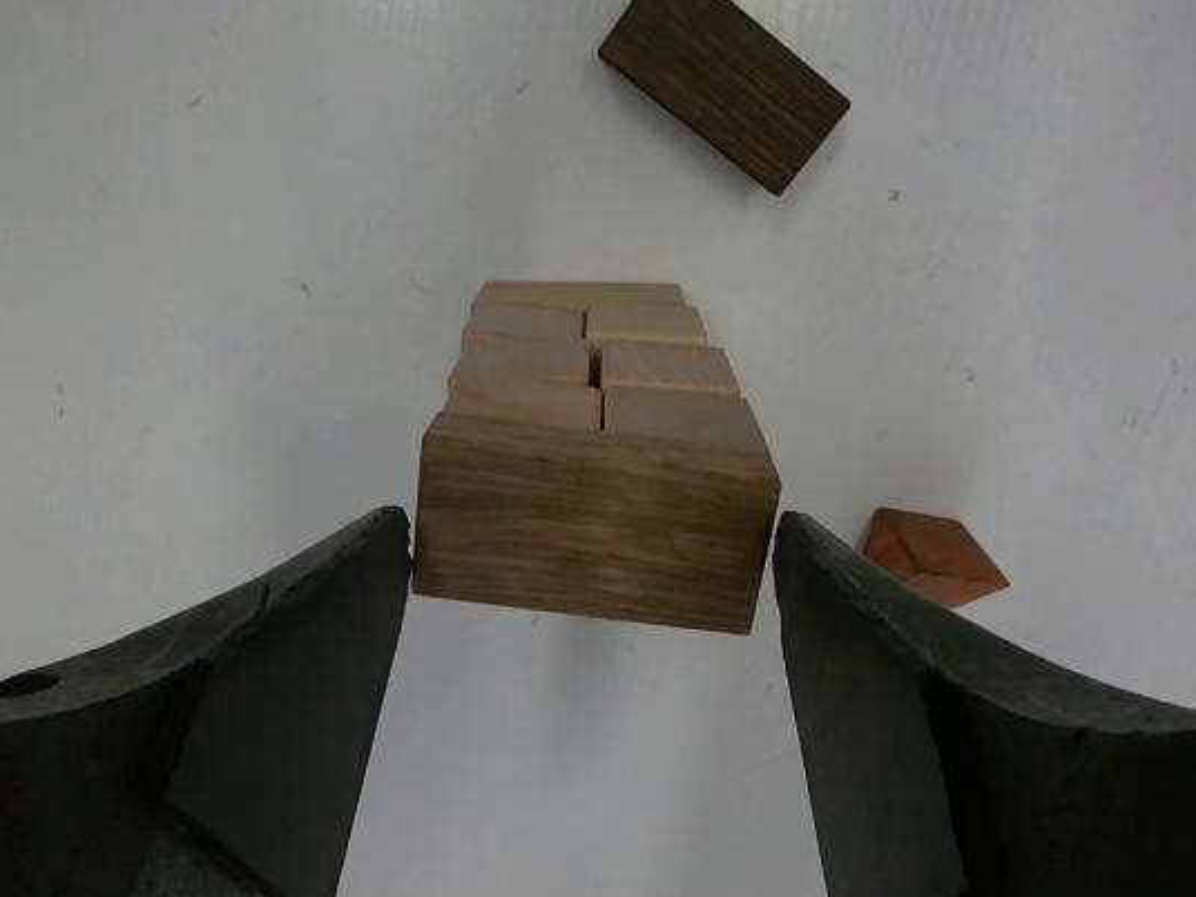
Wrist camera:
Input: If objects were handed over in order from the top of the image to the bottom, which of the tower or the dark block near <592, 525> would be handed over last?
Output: The dark block.
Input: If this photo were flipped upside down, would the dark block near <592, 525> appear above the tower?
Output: Yes.
